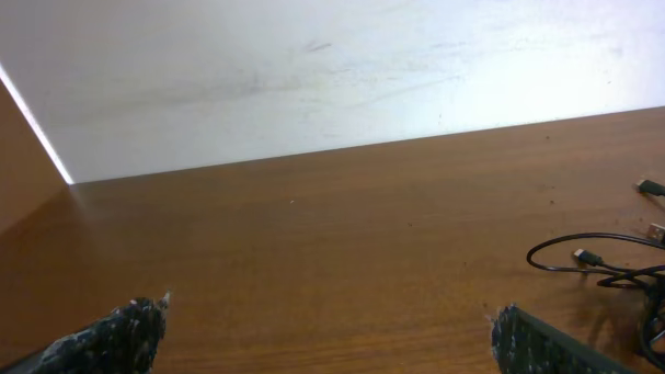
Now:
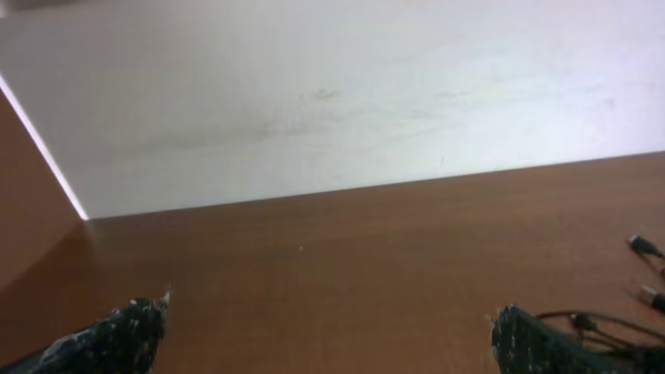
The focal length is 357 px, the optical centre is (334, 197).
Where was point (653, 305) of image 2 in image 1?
[663, 240]
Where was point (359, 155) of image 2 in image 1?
[354, 112]
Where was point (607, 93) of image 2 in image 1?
[613, 42]
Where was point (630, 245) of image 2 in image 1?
[637, 189]
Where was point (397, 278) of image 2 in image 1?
[391, 225]
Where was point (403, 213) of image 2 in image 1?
[399, 168]
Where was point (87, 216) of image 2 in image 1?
[72, 180]
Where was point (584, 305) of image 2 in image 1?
[589, 244]
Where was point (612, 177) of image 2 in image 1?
[618, 129]
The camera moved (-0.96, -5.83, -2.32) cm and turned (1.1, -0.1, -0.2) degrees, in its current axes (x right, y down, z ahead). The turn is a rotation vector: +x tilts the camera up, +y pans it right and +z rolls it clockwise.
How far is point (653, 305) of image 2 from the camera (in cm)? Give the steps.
Same point in image 1: (663, 240)
Lens distortion: small
With the camera's turn undone = (663, 240) rotated by (-1.1, 0.1, 0.2) degrees = (665, 248)
Parallax in y = 248 - 305 = -57 px
Pixels from centre = 248 - 197 = 51 px
Depth = (focal length * move down - pixels from centre * move ahead) / parallax = (357 * (-5.83) - 51 * (-2.32)) / (-57) = (-2081.31 - (-118.32)) / (-57) = -1962.99 / (-57) = 34.4 cm
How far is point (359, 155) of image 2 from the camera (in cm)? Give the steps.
Same point in image 1: (354, 112)
Lens distortion: small
With the camera's turn undone = (354, 112) rotated by (-1.1, 0.1, 0.2) degrees = (355, 119)
Parallax in y = 119 - 155 = -36 px
Pixels from centre = 119 - 197 = -78 px
Depth = (focal length * move down - pixels from centre * move ahead) / parallax = (357 * (-5.83) - (-78) * (-2.32)) / (-36) = (-2081.31 - 180.96) / (-36) = -2262.27 / (-36) = 62.8 cm
